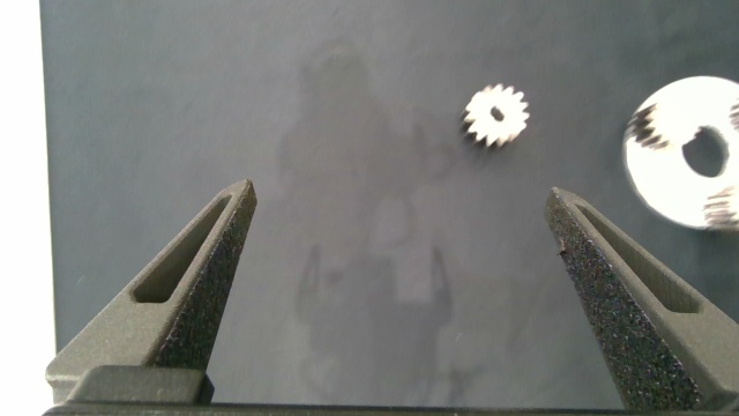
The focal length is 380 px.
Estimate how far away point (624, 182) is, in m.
0.342
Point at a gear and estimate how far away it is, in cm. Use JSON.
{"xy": [497, 117], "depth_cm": 32.5}
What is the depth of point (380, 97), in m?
0.347
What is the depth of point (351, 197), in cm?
33.8
